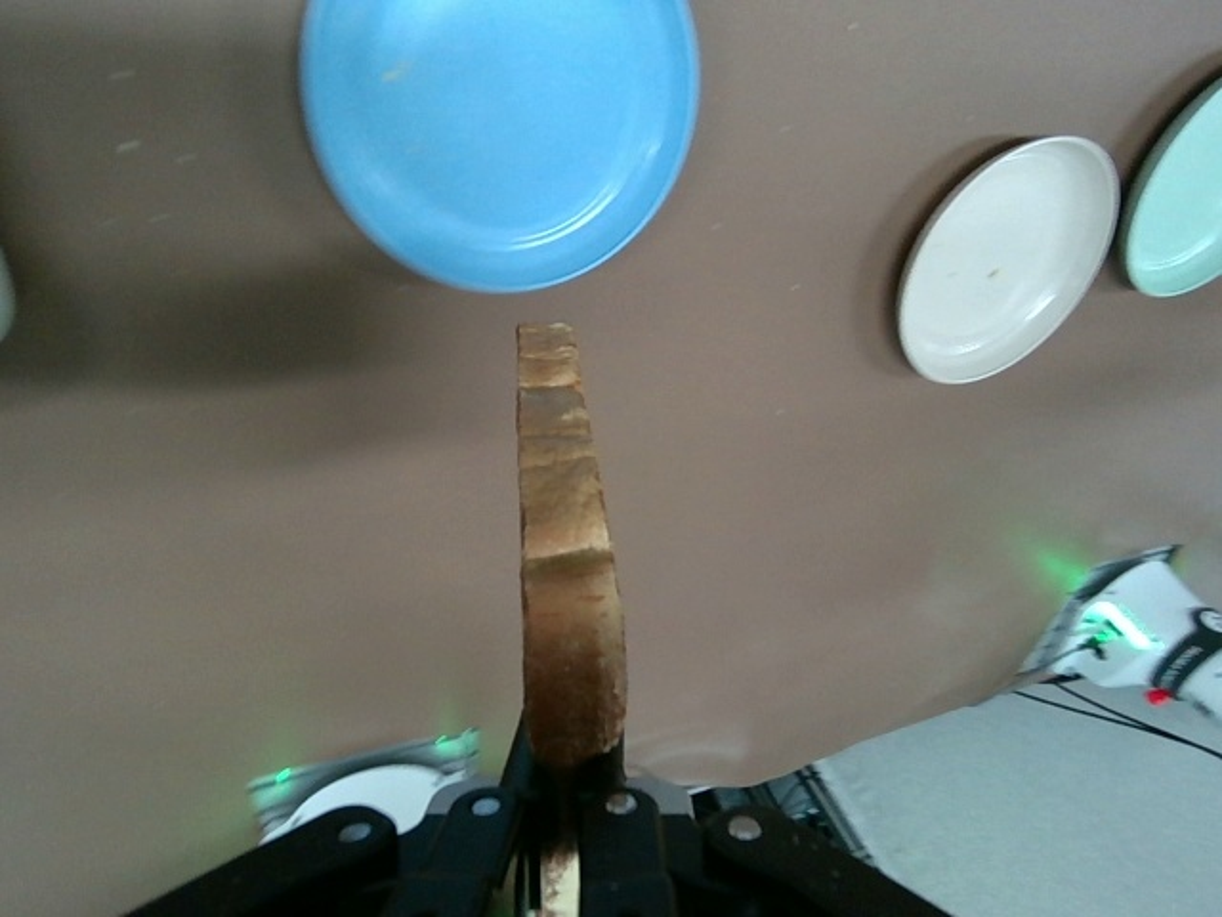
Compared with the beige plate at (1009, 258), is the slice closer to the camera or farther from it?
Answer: closer
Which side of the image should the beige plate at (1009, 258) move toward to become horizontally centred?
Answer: left
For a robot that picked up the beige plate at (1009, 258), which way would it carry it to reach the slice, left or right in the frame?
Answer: left
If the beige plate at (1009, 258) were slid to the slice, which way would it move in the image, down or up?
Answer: down
